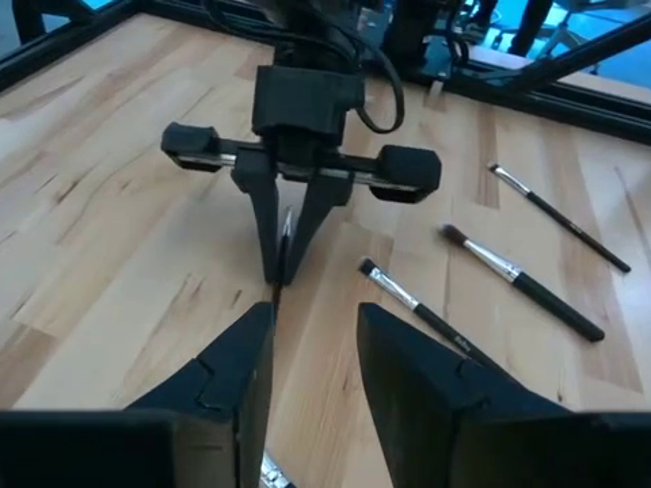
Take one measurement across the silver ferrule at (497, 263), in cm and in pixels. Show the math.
Physical span ≈ 4.4 cm
Endpoints: (466, 242), (515, 275)
Span in pixels = sqrt((515 - 466)^2 + (275 - 242)^2) = 59 px
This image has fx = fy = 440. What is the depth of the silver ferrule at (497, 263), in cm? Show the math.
Depth = focal length * physical span / span in pixels = 440 * 4.4 / 59 = 32.8 cm
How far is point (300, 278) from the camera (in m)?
0.314
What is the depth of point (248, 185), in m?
0.289
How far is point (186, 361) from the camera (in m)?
0.261
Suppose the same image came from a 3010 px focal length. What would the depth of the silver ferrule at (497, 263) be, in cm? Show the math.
Depth = focal length * physical span / span in pixels = 3010 * 4.4 / 59 = 224.5 cm
